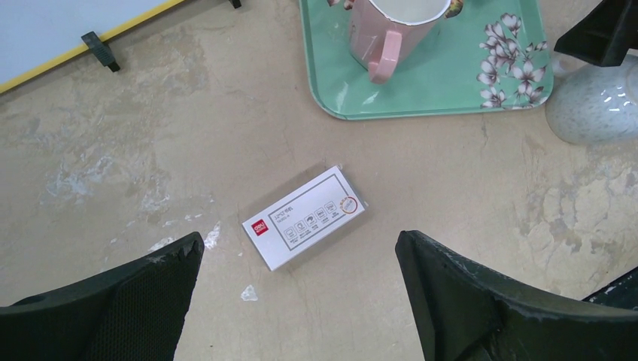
Q: How long is the small white box, as best you can tell, in centimetres? Just the number.
A: 11.0
Q: distance from camera to the tray, in centimetres? Just the number.
A: 39.8
Q: check: width of the small white box < 10 cm? Write 1 for yes and 0 for no.
A: 1
Q: Depth-wise, the small white box or the mug: which comes first?
A: mug
